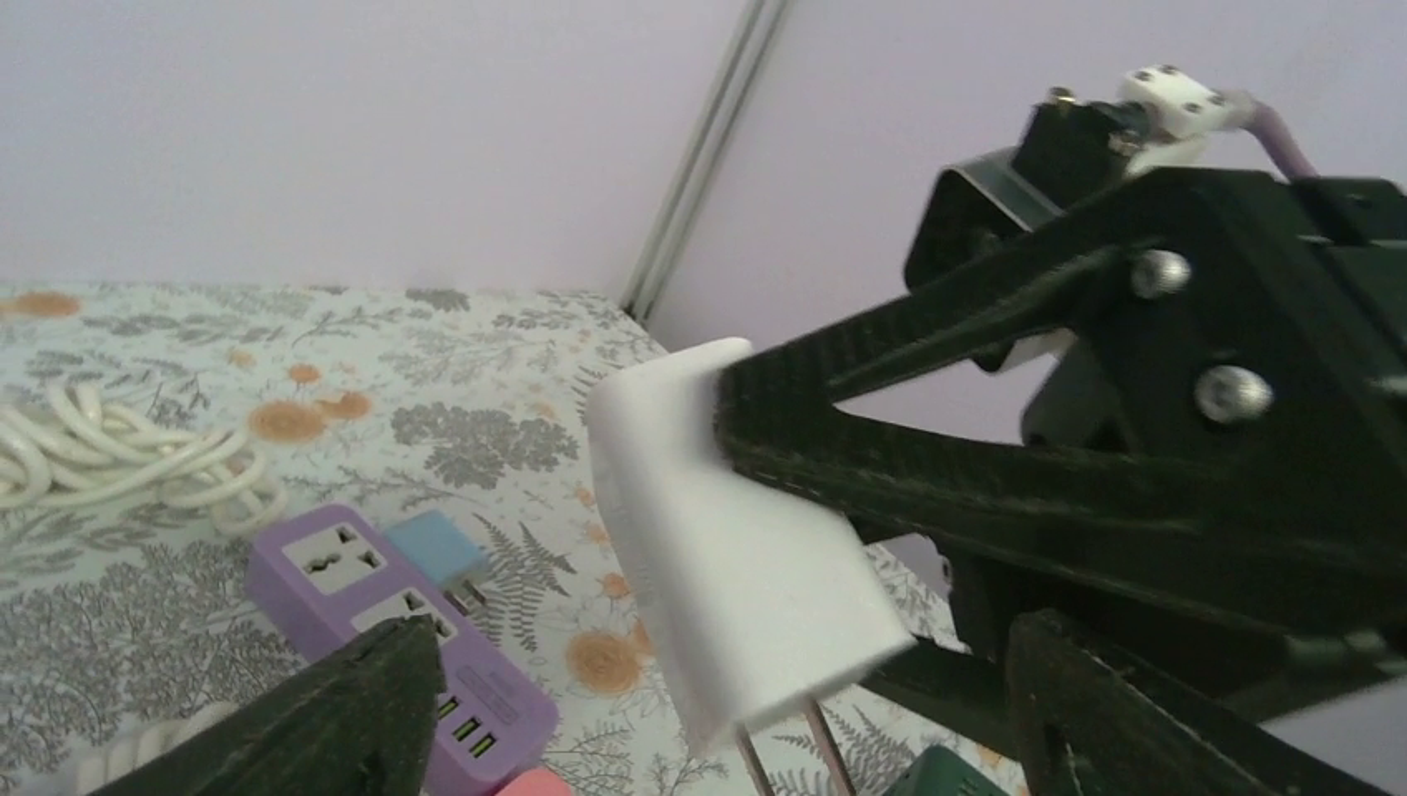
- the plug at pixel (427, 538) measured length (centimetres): 5
